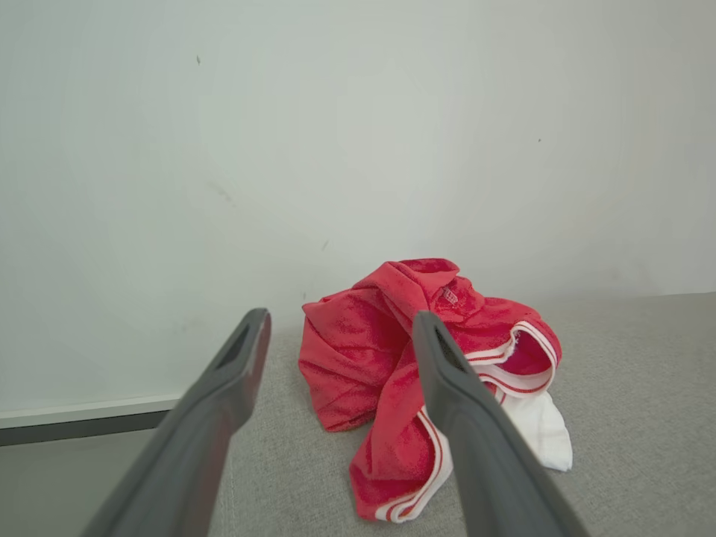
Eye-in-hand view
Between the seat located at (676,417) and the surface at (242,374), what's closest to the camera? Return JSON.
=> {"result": "surface at (242,374)"}
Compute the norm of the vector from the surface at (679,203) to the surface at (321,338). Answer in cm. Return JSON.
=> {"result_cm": 96.0}
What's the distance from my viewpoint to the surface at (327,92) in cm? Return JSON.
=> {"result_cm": 51.8}
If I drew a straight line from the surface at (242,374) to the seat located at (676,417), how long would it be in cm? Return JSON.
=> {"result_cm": 33.4}
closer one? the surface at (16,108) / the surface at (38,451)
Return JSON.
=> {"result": "surface at (16,108)"}
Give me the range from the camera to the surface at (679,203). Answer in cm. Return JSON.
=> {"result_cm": 82.4}
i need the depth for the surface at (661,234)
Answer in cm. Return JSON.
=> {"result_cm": 84.9}
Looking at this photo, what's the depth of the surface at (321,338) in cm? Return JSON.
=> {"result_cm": 25.4}
